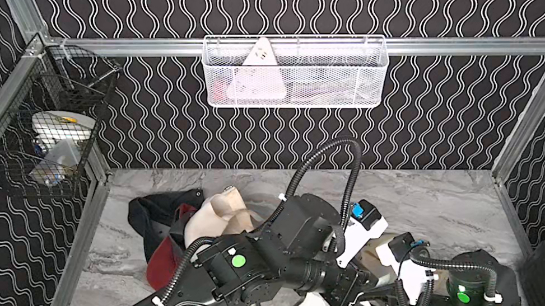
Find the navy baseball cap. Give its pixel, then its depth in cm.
(157, 213), 99.6 cm
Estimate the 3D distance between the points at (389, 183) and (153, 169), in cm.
69.7
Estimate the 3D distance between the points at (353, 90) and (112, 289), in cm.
72.1
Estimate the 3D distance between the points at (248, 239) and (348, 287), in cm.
14.8
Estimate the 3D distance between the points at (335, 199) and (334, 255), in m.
0.60
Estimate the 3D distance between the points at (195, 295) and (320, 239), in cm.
15.8
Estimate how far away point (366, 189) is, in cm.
120.1
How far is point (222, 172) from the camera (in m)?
1.24
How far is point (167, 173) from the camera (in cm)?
122.6
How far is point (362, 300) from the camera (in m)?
0.63
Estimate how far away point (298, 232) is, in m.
0.48
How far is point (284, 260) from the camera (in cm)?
48.8
